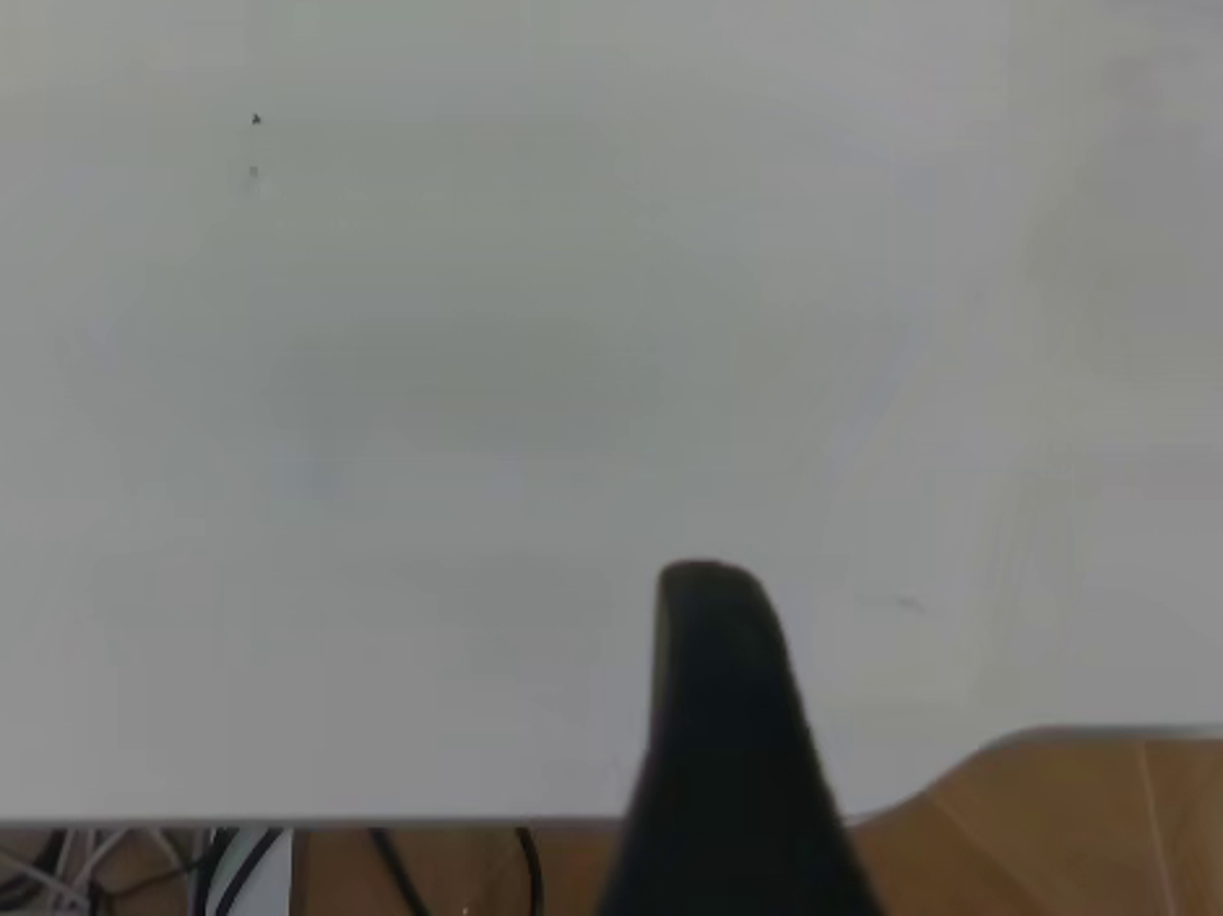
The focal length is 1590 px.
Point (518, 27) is 0.0 cm above the table.
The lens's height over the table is 45.9 cm.
